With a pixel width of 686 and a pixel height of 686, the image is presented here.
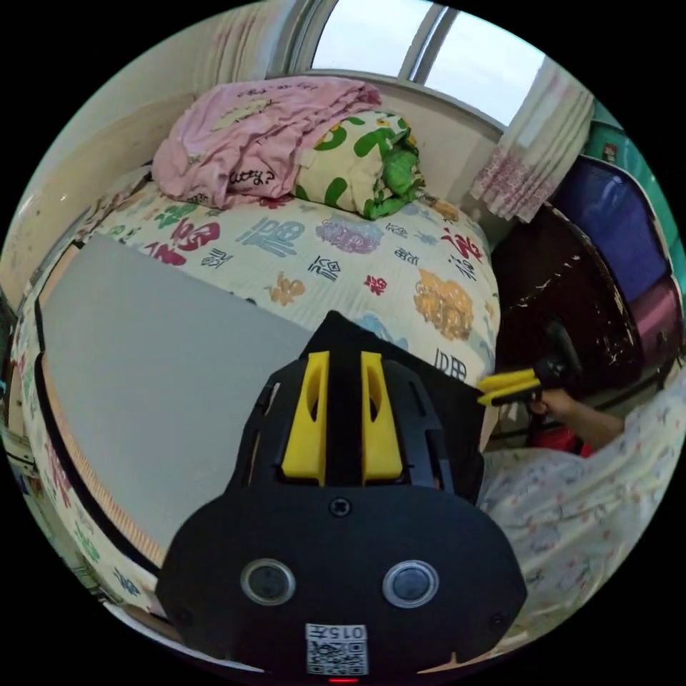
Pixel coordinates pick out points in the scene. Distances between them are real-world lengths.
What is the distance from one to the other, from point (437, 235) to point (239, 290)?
0.796m

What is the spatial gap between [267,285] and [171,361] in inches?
10.51

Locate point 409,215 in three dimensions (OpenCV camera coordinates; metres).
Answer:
(0.295, -0.618, 0.772)

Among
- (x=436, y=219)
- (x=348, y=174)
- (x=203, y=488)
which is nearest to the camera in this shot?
(x=203, y=488)

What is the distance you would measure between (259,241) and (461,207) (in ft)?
4.346

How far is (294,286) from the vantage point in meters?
0.446

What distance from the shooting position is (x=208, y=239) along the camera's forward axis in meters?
0.463

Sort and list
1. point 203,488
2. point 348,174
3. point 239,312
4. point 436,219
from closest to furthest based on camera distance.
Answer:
point 203,488 < point 239,312 < point 348,174 < point 436,219

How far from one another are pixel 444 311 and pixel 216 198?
83.9cm

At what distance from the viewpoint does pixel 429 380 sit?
41.0 cm

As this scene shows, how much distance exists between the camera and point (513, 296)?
71.7 centimetres

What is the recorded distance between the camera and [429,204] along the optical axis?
90.0 centimetres

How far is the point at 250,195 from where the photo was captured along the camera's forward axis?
57.6cm

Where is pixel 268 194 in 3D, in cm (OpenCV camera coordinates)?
(-27.9, -56.8, 56.6)

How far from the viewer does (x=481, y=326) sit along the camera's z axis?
552mm

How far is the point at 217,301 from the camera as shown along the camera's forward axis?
0.388 m

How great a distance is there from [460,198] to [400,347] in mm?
1302

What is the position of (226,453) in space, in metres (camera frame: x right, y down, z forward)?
(-0.196, 0.169, 0.274)

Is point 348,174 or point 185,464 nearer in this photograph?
point 185,464

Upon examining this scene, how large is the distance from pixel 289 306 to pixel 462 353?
45.1 centimetres

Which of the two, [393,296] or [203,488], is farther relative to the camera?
[393,296]

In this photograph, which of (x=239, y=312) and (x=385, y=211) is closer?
(x=239, y=312)

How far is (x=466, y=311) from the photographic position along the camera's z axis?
55.3 cm
